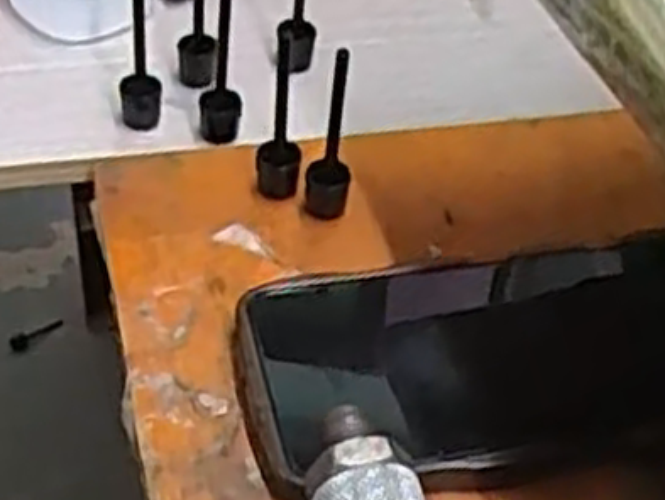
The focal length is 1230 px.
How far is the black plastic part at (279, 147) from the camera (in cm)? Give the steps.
Edge pixels: (284, 22), (284, 201)
Physical size ≈ 6.0 cm
Size in the image = 201 − 22 = 179 px
Distance from the camera = focal length × physical size ÷ size in the image = 1230 × 6.0 ÷ 179 = 41.2 cm
